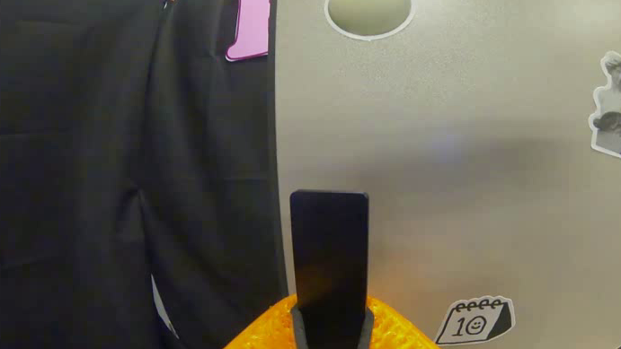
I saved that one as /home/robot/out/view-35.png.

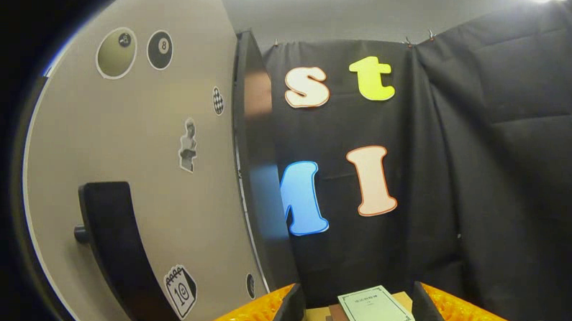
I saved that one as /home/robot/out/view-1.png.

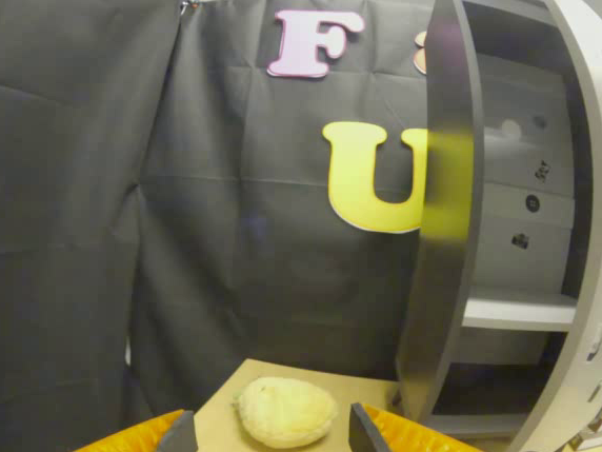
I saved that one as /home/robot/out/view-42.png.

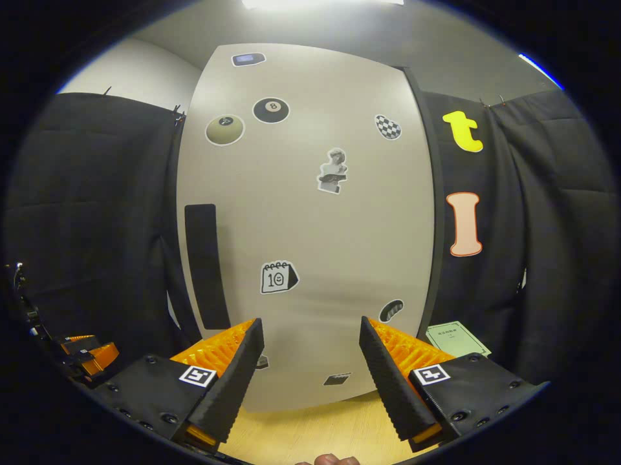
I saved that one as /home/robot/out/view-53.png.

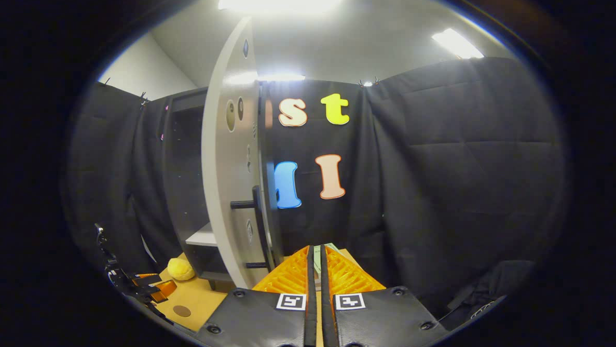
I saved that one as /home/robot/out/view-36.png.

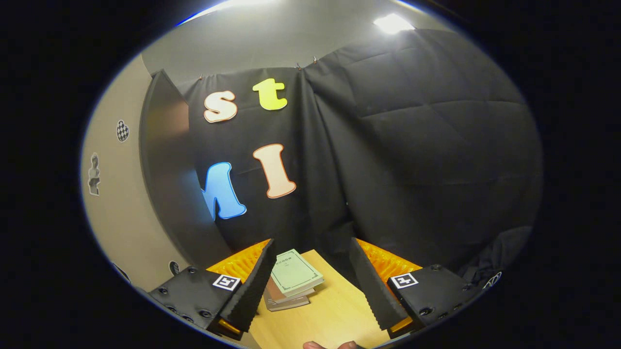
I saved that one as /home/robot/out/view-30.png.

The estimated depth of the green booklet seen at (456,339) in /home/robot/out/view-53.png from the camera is 471 millimetres.
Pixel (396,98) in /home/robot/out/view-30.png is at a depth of 490 millimetres.
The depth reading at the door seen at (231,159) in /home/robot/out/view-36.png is 174 millimetres.
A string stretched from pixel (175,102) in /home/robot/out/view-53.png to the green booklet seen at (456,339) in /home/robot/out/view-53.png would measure 2029 millimetres.
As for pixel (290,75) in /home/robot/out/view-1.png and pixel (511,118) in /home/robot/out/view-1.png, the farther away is pixel (290,75) in /home/robot/out/view-1.png.
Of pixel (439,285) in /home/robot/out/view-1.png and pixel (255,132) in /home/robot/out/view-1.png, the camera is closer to pixel (255,132) in /home/robot/out/view-1.png.
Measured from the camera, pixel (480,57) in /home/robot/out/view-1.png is 559 millimetres away.
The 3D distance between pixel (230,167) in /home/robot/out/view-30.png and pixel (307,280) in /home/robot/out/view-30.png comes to 653 millimetres.
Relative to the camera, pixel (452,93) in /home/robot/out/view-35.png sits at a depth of 142 millimetres.
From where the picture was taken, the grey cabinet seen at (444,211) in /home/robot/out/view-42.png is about 543 millimetres away.
